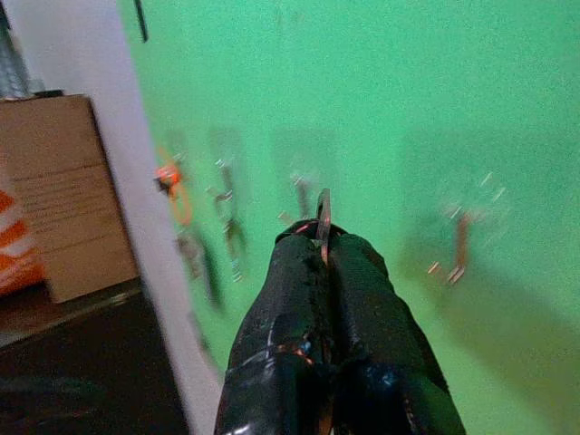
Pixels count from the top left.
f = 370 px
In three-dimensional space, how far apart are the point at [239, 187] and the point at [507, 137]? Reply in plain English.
roughly 18.2 centimeters

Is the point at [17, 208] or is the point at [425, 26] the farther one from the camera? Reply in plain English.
That's the point at [17, 208].

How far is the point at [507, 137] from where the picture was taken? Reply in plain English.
The depth is 10.5 centimeters.

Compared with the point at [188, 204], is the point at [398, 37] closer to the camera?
Yes

